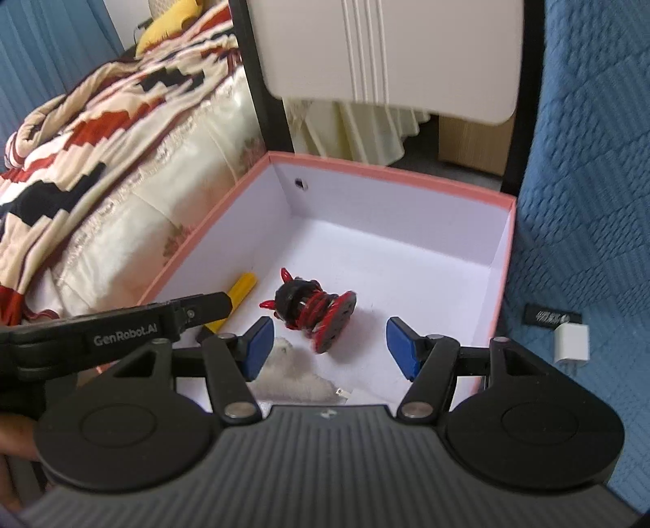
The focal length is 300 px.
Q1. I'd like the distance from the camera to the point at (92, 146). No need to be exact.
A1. 0.39 m.

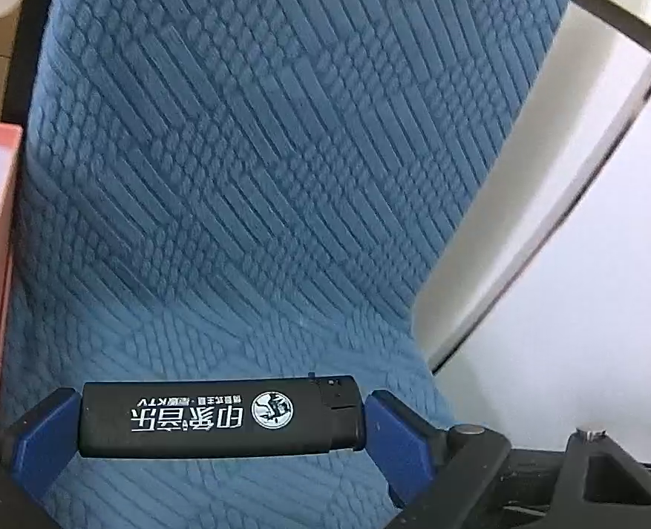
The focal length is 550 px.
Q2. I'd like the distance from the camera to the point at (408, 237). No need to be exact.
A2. 0.49 m.

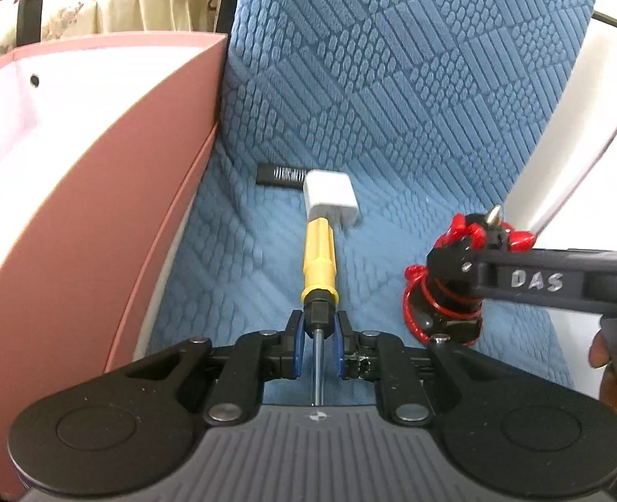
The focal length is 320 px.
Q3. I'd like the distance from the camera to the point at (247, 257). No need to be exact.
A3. 0.22 m.

